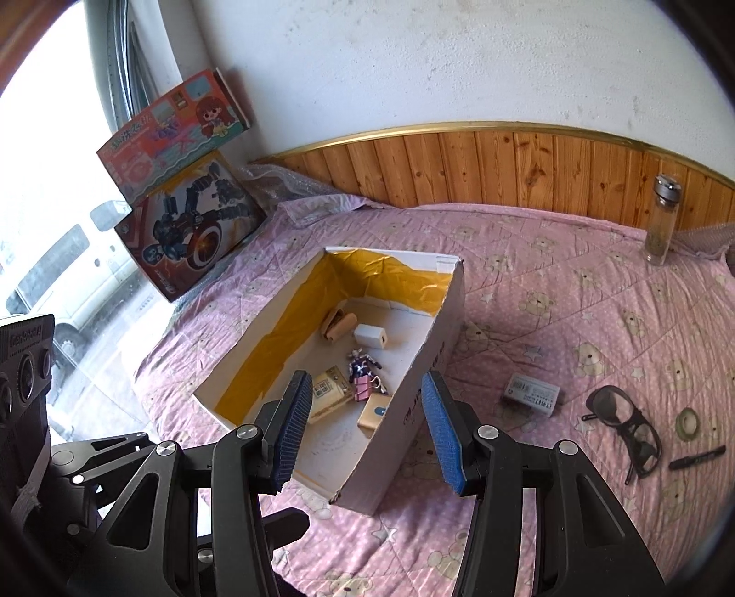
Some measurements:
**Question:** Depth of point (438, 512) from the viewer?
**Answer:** In camera coordinates, point (438, 512) has a depth of 0.231 m.

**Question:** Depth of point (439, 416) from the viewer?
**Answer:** In camera coordinates, point (439, 416) has a depth of 0.091 m.

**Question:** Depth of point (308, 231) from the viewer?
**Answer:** In camera coordinates, point (308, 231) has a depth of 0.772 m.

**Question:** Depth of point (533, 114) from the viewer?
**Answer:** In camera coordinates, point (533, 114) has a depth of 0.421 m.

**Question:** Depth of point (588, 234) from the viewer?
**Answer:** In camera coordinates, point (588, 234) has a depth of 0.476 m.

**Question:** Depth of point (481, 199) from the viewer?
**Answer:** In camera coordinates, point (481, 199) has a depth of 0.633 m.

